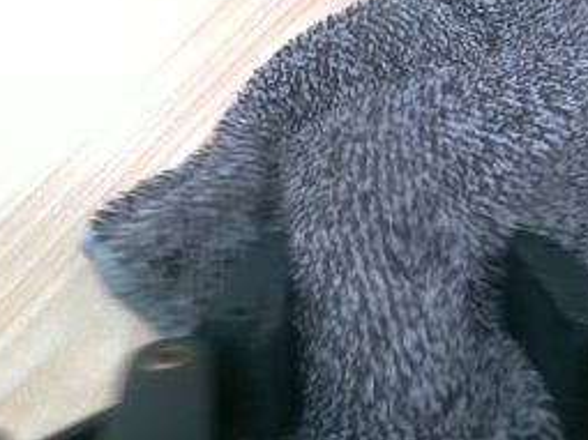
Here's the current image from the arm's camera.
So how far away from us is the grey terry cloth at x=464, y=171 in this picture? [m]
Approximately 0.095 meters.
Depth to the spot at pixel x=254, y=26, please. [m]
The depth is 0.156 meters.
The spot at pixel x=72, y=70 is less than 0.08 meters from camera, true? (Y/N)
N
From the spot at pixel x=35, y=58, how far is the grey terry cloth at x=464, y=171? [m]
Somewhere around 0.129 meters.
